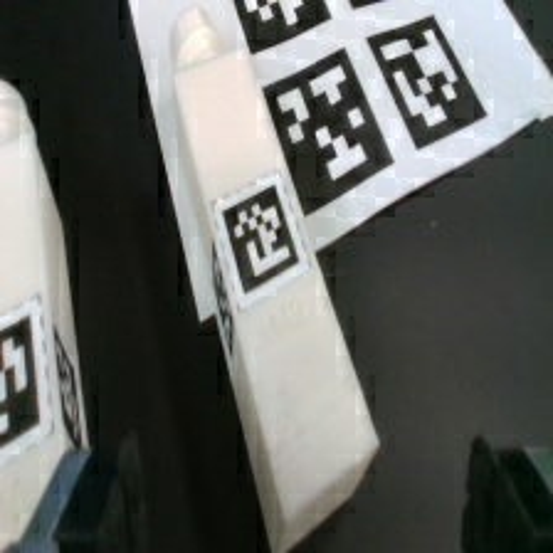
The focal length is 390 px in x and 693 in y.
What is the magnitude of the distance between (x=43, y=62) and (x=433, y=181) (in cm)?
18.7

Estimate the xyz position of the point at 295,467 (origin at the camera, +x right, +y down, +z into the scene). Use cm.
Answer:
(0.4, 3.0, 10.6)

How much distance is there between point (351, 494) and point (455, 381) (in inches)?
2.04

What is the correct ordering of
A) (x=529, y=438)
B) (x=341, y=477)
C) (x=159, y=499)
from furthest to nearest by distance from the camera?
1. (x=529, y=438)
2. (x=159, y=499)
3. (x=341, y=477)

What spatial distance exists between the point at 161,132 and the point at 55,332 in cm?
7.7

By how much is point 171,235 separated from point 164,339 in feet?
0.089

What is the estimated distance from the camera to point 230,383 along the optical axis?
0.143 metres

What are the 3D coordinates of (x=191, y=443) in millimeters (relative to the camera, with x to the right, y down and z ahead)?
(-31, 33, 135)

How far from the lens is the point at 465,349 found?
158 mm

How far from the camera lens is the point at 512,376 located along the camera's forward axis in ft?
0.514

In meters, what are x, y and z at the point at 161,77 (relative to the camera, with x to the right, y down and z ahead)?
(-0.057, -0.053, 0.188)

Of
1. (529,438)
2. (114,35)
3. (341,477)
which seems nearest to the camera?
(341,477)

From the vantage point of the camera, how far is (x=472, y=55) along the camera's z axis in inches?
8.63

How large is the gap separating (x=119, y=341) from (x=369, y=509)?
0.095 metres

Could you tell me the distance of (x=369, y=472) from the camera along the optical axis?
0.453 feet

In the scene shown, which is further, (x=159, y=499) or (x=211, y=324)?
(x=211, y=324)

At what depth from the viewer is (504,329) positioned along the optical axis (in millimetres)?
163

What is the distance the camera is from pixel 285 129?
18.6cm

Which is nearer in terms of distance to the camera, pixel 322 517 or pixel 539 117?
pixel 322 517

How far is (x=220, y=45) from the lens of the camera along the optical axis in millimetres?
165

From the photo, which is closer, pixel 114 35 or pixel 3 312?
pixel 3 312

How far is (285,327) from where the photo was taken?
0.120 metres

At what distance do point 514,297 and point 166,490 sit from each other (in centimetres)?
14.8
